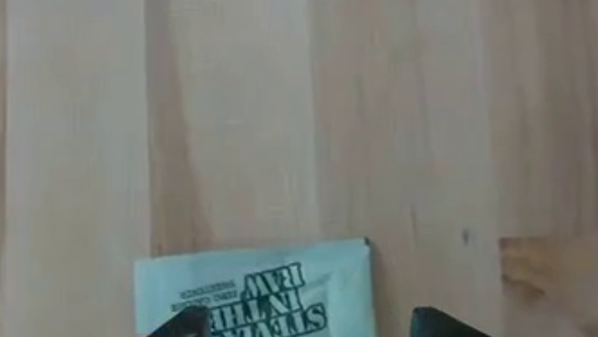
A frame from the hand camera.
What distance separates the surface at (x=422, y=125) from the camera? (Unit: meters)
0.154 m
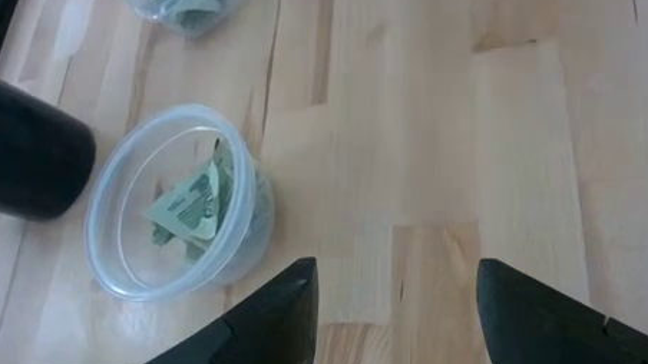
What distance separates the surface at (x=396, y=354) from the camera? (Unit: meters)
0.210 m
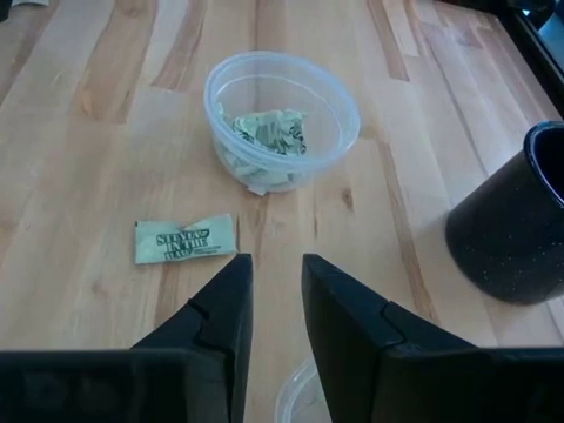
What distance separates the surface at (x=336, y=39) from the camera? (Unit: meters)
0.417 m
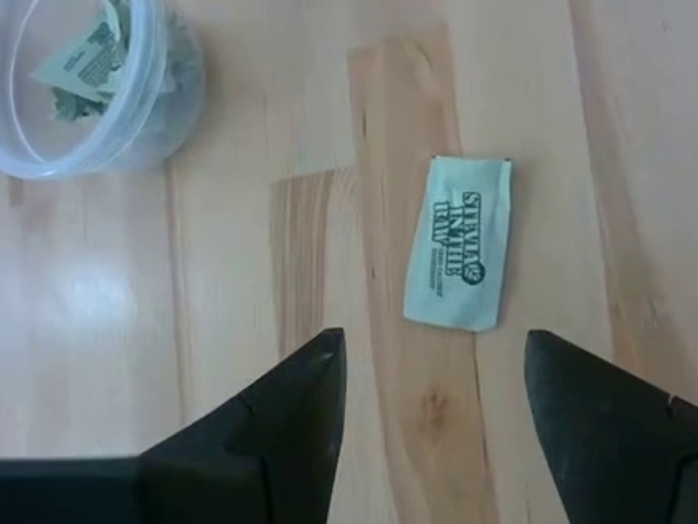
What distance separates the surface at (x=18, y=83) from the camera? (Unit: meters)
0.248 m
